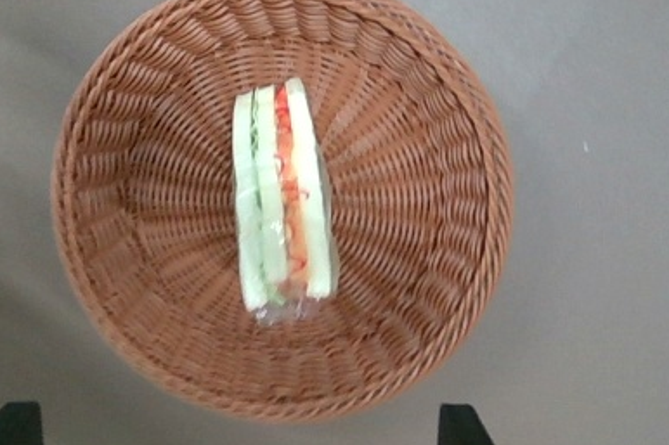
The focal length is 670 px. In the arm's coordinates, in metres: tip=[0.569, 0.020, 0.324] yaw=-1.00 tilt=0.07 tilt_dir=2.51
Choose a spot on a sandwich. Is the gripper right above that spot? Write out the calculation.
Sandwich: pixel (285, 194)
Going straight down, the gripper lands at: (295, 220)
Offset right in the picture ≈ -0.007 m
Offset up in the picture ≈ 0.012 m
Picture right, in the arm's axes = (cos(yaw), sin(yaw)) = (cos(-1.00), sin(-1.00)) = (0.540, -0.841)
Picture up, in the arm's axes = (-sin(yaw), cos(yaw)) = (0.841, 0.540)
Move = offset right · picture right + offset up · picture up = -0.007 · (0.540, -0.841) + 0.012 · (0.841, 0.540) = (0.006, 0.012) m
New position = tip + move = (0.569, 0.020) + (0.006, 0.012) = (0.575, 0.032) m
Length of the move = √(0.006² + 0.012²) = 0.013 m
Lined up (within 0.02 m)? 0.013 < 0.02, so yes
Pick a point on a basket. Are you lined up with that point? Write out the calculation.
Basket: pixel (430, 49)
Going straight down, the gripper lands at: (295, 220)
Offset right in the picture ≈ 0.078 m
Offset up in the picture ≈ 0.092 m
Picture right, in the arm's axes = (cos(yaw), sin(yaw)) = (cos(-1.00), sin(-1.00)) = (0.540, -0.841)
Picture up, in the arm's axes = (-sin(yaw), cos(yaw)) = (0.841, 0.540)
Move = offset right · picture right + offset up · picture up = 0.078 · (0.540, -0.841) + 0.092 · (0.841, 0.540) = (0.119, -0.016) m
New position = tip + move = (0.569, 0.020) + (0.119, -0.016) = (0.688, 0.004) m
Length of the move = √(0.119² + (-0.016)²) = 0.120 m
Lined up (within 0.02 m)? 0.120 ≥ 0.02, so no
